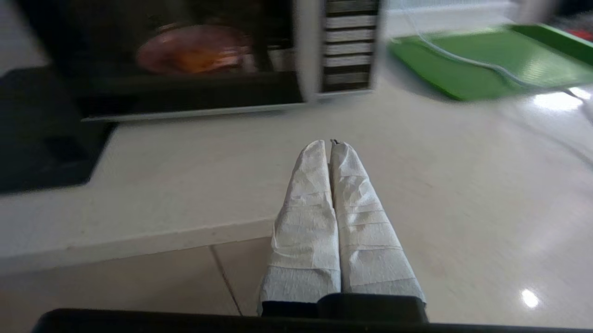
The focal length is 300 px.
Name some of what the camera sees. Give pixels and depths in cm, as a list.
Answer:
- plate [194, 48]: 42.2 cm

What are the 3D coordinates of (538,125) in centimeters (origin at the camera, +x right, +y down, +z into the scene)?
(40.8, -7.3, 50.3)

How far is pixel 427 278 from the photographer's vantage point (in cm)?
32.0

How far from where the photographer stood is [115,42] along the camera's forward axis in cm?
40.3

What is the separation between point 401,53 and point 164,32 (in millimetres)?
530

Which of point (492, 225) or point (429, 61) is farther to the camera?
point (429, 61)

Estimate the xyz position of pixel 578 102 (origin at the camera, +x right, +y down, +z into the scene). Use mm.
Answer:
(514, -120, 542)

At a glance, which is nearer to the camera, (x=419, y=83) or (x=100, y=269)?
(x=100, y=269)

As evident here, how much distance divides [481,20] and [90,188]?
1026 mm

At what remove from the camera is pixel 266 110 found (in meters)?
0.520

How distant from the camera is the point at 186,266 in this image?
15.94 inches

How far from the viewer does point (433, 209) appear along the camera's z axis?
15.20 inches

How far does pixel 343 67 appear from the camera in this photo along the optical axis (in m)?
0.501

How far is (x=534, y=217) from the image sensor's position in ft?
1.213

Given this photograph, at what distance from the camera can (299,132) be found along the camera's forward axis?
0.505 metres

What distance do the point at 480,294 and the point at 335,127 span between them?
1.031 feet

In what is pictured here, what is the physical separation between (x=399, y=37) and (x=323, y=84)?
382mm

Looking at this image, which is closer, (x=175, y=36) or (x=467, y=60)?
(x=175, y=36)
